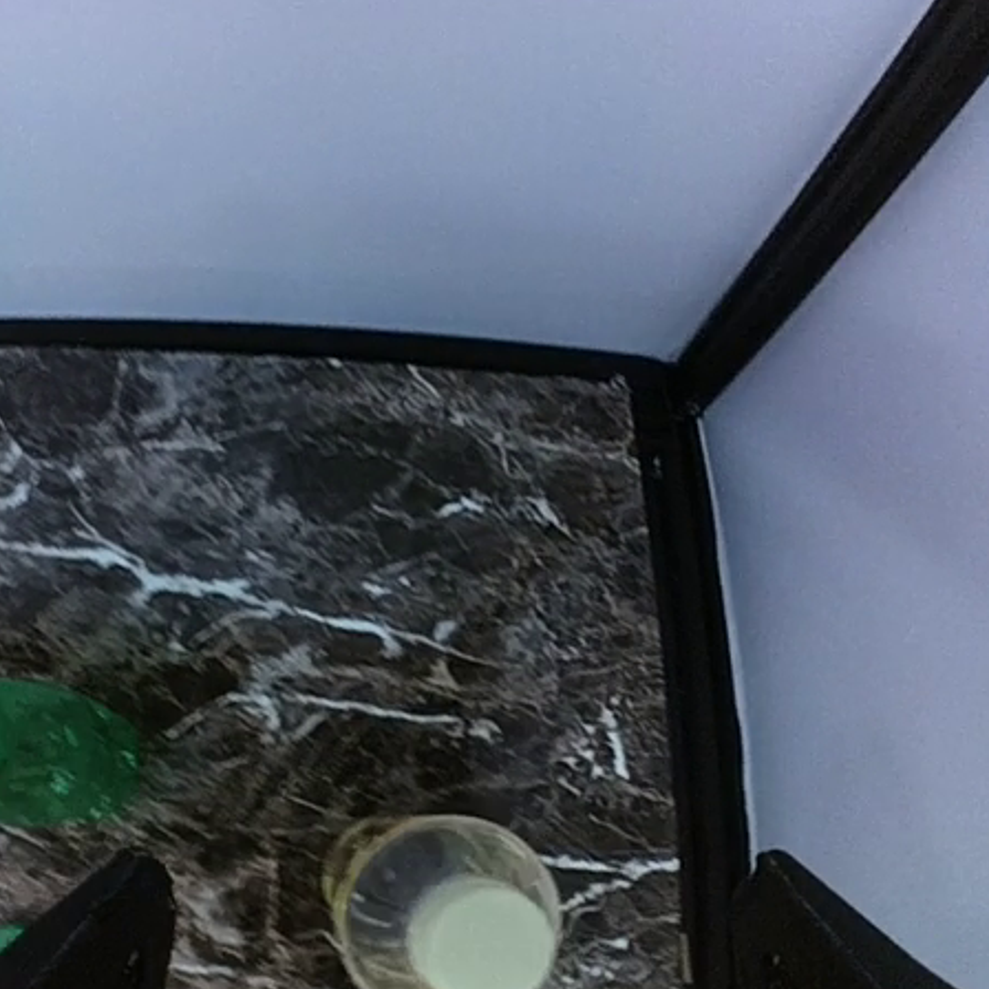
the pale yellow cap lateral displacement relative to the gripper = Right by 0.6 cm
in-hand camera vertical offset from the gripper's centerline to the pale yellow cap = Down by 6.2 cm
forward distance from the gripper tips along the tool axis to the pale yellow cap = 3.2 cm
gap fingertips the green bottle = 19.8 cm
